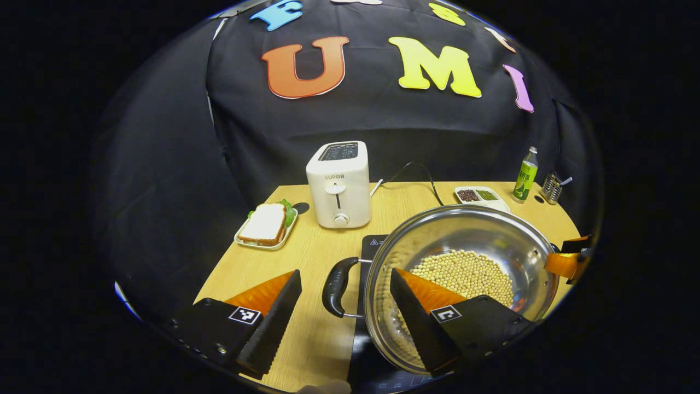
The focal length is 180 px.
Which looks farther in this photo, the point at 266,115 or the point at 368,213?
the point at 266,115

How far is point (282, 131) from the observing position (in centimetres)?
50.9

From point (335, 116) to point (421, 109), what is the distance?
0.910 ft

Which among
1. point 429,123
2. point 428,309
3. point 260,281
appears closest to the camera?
point 428,309

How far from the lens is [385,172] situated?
577mm

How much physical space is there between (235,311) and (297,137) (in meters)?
0.560

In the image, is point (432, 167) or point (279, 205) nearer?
point (279, 205)

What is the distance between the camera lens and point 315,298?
228 mm

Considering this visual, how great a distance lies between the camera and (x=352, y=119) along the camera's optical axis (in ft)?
1.603

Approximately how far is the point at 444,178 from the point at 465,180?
0.102 metres

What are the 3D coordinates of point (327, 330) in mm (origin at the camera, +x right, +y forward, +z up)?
(-30, 177, -204)

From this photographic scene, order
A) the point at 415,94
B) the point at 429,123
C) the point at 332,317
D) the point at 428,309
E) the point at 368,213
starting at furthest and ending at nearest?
1. the point at 429,123
2. the point at 415,94
3. the point at 368,213
4. the point at 332,317
5. the point at 428,309

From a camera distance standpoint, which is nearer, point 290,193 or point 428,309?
point 428,309

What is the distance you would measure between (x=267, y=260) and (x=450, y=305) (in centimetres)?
31.8

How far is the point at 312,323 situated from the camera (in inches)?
7.36

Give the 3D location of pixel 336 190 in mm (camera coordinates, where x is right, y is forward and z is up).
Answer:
(-22, 300, 19)

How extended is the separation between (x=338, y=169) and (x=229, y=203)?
532mm

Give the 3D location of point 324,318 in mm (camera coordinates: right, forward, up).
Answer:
(-35, 196, -192)

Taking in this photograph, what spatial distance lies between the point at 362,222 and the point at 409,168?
32.3cm

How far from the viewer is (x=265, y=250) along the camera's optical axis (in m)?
0.320

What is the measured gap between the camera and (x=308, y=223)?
1.289 ft

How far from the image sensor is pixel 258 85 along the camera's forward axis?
411 mm

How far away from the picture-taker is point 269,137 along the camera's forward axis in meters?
0.517
